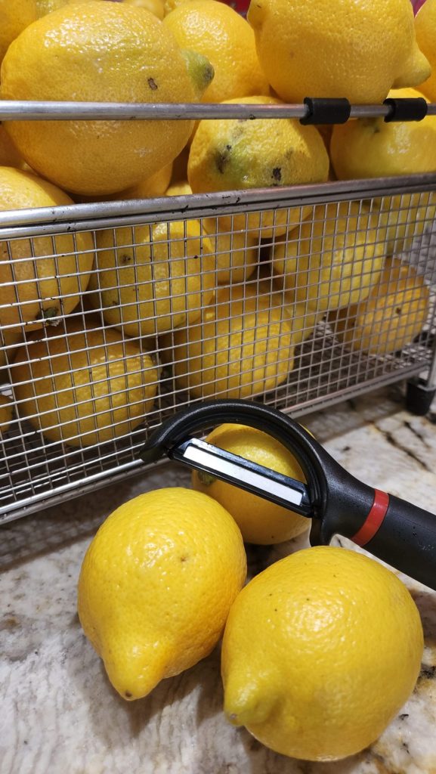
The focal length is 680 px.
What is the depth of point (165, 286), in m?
0.31
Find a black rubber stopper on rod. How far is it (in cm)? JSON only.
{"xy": [326, 110], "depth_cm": 30.0}
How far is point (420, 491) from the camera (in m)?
0.36
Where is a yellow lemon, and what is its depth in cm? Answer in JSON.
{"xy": [159, 586], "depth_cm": 24.1}
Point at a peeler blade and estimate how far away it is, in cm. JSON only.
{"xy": [244, 474], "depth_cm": 27.7}
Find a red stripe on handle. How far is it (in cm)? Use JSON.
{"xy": [372, 518], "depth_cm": 27.2}
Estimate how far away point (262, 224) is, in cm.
32.5
